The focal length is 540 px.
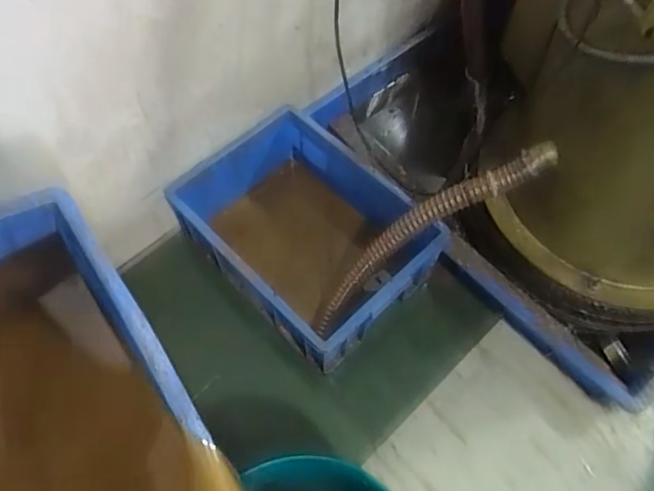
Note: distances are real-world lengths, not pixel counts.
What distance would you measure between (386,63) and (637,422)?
3.242 ft

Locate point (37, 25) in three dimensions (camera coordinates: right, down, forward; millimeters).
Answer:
(-411, -313, 773)

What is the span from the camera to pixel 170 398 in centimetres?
53.3

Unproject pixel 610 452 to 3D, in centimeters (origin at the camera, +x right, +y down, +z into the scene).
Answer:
(52.7, 38.5, 101.2)

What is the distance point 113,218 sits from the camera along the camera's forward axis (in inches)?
40.88

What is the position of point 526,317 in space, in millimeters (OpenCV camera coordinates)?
(393, 142, 1074)

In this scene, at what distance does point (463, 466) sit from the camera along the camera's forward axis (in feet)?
3.360

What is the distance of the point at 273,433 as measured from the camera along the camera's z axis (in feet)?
3.463

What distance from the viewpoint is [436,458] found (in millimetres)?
1032

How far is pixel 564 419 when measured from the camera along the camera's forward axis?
3.432 feet

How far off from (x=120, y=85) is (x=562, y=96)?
0.727 metres

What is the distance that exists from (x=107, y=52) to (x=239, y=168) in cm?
39.2

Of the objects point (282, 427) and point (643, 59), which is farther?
point (282, 427)

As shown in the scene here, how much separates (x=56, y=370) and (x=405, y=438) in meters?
0.702

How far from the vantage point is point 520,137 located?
103.5 centimetres

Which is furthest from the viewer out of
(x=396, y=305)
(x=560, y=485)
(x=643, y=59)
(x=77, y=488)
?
(x=396, y=305)

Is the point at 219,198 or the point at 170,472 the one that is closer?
the point at 170,472

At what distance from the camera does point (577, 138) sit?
2.946 feet

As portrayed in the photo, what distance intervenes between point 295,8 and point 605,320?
0.841 metres

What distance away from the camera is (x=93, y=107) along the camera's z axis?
2.994 feet

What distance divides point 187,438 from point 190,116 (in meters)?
0.676

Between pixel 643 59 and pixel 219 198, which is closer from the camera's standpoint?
pixel 643 59

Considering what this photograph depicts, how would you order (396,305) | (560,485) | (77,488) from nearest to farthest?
(77,488) < (560,485) < (396,305)
